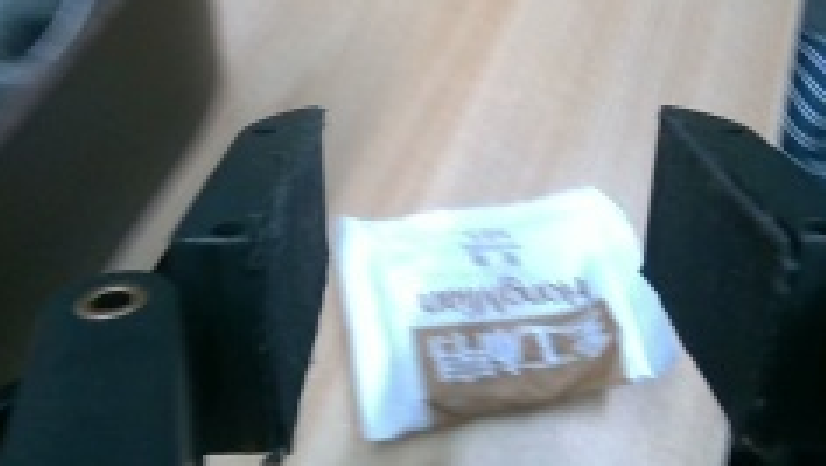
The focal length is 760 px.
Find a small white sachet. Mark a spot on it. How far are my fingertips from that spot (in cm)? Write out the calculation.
Where the fingertips would meet: at (474, 156), depth ≈ 10.8 cm
Small white sachet: at (495, 310), depth ≈ 16.5 cm
Forward = object depth - fingertip depth = 16.5 - 10.8 = 5.7 cm
Right of the fingertips ≈ 0.7 cm
Down from the fingertips ≈ 3.1 cm
Distance = √(forward² + right² + down²) = √(5.7² + 0.7² + 3.1²) = 6.5 cm
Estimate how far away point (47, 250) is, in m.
0.13
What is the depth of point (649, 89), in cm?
20.9
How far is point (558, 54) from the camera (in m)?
0.21
